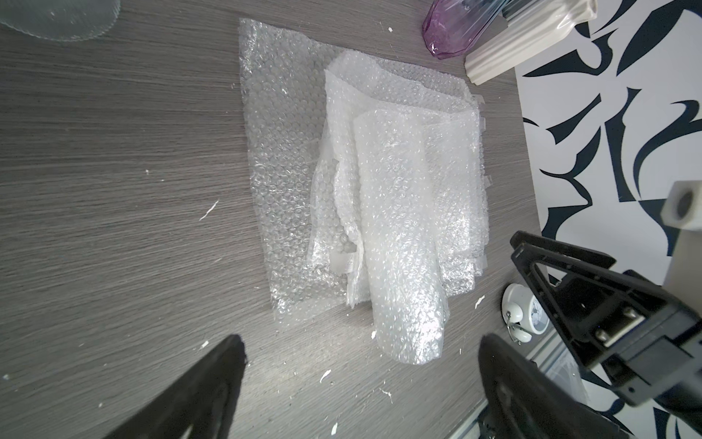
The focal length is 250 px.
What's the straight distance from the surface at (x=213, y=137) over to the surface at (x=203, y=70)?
6.4 cm

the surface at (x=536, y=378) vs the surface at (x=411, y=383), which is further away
the surface at (x=411, y=383)

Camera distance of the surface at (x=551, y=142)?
61.3 cm

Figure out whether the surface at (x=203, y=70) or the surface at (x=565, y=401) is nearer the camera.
the surface at (x=565, y=401)

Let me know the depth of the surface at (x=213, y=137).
24.5 cm

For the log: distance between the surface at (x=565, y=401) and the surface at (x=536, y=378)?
0.8 cm

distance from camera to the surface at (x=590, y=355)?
16.0 cm

